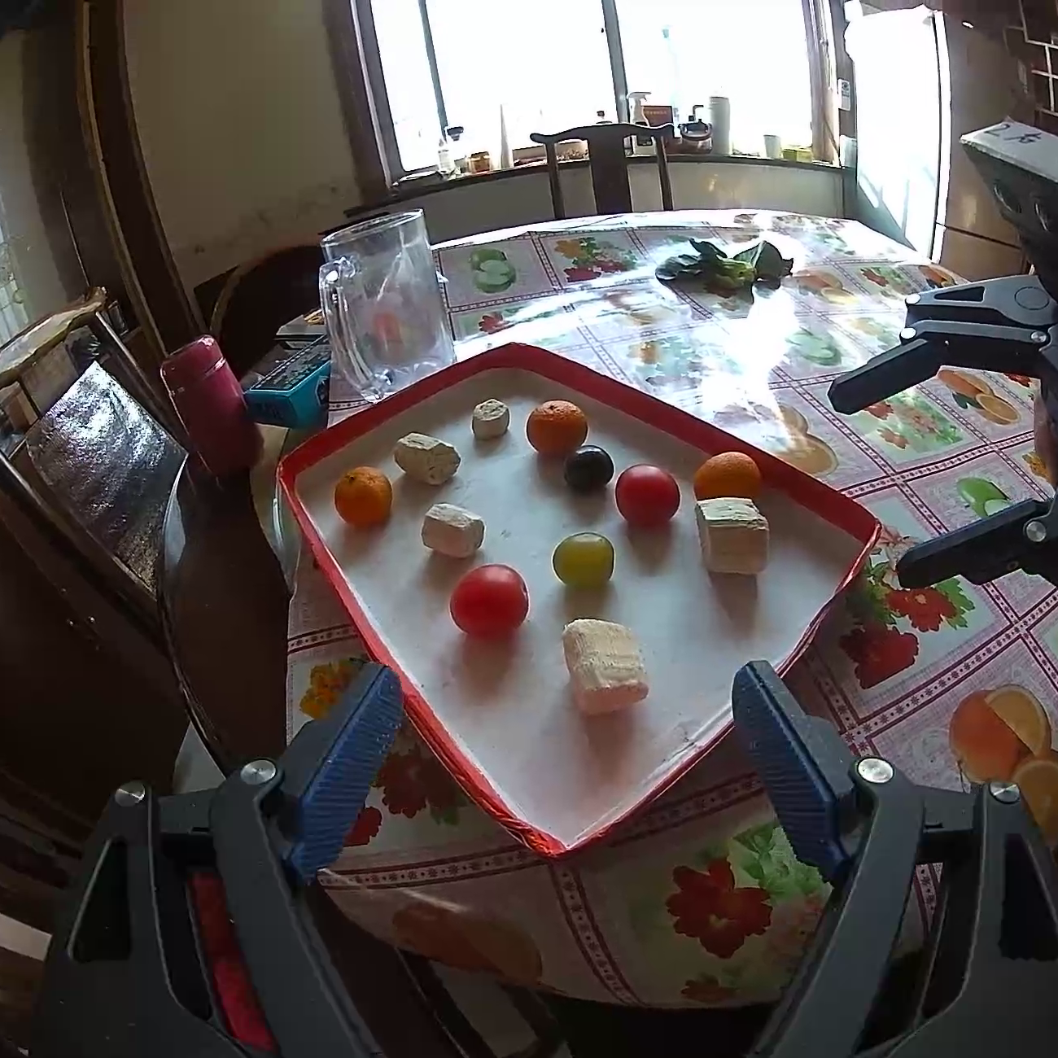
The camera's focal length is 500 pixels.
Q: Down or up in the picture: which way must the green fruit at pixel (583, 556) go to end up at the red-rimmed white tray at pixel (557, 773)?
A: Down
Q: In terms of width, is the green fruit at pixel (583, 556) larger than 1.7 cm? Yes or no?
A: Yes
